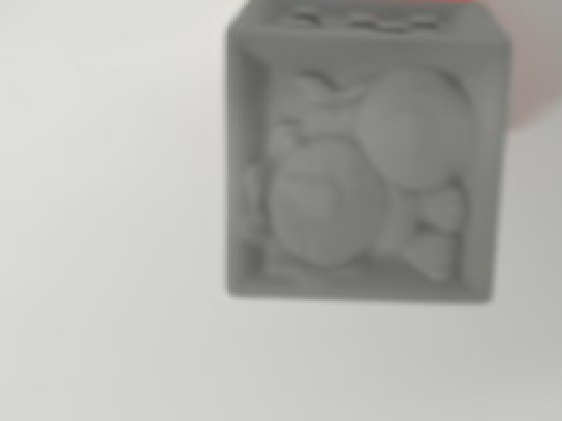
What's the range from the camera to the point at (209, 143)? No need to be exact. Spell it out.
Thirty-two centimetres.
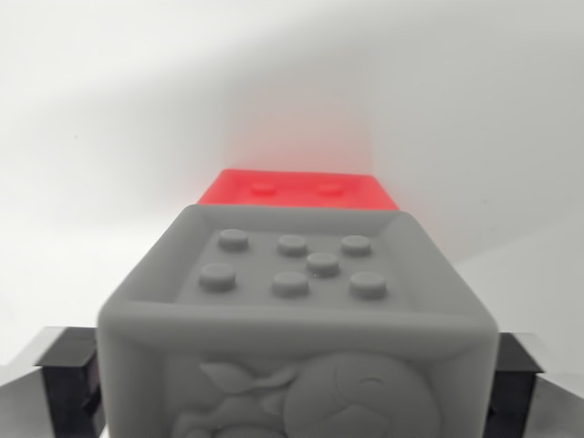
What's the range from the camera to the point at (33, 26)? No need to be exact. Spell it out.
Fifteen centimetres.
